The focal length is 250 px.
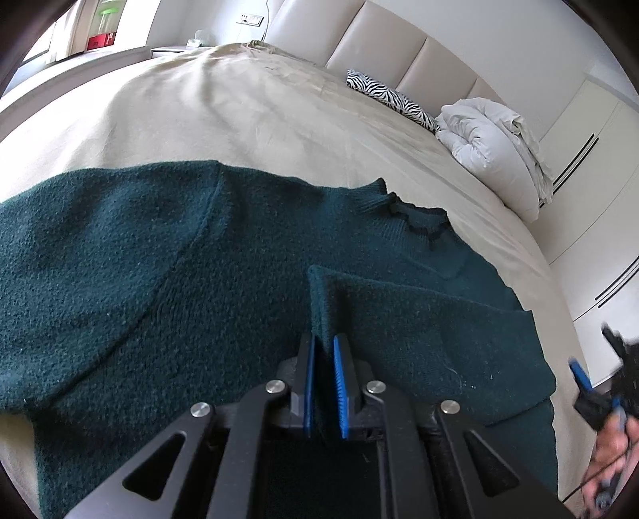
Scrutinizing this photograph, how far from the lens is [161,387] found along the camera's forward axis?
7.5cm

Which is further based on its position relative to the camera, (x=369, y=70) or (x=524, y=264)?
(x=369, y=70)

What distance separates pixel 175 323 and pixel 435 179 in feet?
1.74

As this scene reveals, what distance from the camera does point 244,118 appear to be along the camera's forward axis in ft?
0.78

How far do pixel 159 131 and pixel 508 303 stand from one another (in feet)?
1.38

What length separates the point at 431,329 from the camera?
0.512ft

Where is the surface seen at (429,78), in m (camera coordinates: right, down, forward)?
(0.698, -1.233, 1.036)

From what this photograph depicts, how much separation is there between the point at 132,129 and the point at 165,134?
38mm

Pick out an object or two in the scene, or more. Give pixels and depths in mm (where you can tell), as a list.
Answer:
- padded headboard (399,44)
- dark green knit sweater (159,272): 97 mm
- rolled white duvet (495,147): 714 mm
- beige bed (240,111): 244 mm
- zebra-print pillow (391,97): 1004 mm

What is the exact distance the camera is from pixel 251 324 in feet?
0.36

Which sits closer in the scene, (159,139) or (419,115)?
(159,139)

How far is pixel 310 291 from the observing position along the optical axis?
0.456 ft

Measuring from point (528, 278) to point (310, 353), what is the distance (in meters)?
0.62

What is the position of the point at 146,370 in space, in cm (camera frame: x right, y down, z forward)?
(-6.8, 3.8, 7.5)

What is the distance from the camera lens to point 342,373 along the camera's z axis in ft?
0.28

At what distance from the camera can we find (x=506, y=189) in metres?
0.83

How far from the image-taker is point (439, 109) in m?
1.17

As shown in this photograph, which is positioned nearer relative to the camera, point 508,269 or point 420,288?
point 420,288
